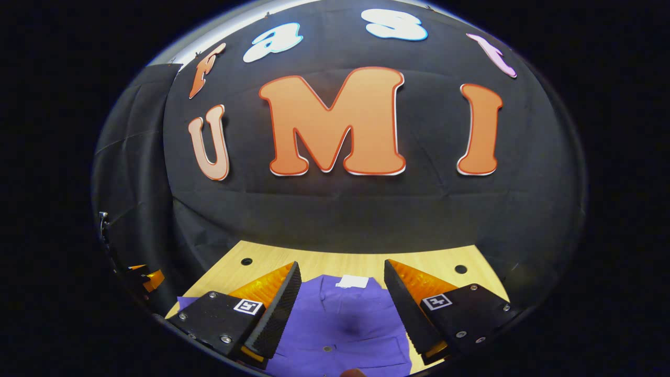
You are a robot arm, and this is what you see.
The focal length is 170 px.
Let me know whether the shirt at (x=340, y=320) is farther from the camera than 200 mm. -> Yep.
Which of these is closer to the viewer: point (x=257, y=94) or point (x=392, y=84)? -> Point (x=392, y=84).
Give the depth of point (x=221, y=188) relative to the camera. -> 519 mm.
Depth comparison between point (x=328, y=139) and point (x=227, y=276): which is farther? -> Point (x=227, y=276).
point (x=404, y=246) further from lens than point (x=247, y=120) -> Yep.
